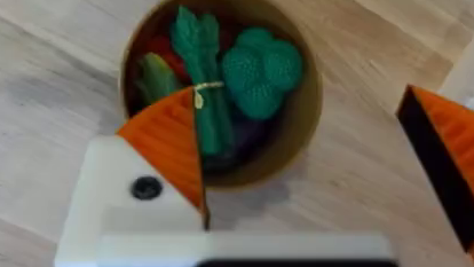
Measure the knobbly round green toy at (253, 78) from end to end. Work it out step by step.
True size ≈ 5.4 cm
Opposite edges: (235, 102), (283, 41)
Size in pixels = √((283 - 235)² + (102 - 41)²) = 78 px
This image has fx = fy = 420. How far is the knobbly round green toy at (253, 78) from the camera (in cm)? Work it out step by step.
Distance from the camera = focal length · true size / size in pixels = 420 · 5.4 / 78 = 29.1 cm
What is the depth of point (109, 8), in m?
0.359
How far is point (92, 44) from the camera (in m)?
0.352
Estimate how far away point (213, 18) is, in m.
0.300
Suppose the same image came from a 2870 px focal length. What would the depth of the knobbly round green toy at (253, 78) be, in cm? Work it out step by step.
Distance from the camera = focal length · true size / size in pixels = 2870 · 5.4 / 78 = 198.7 cm
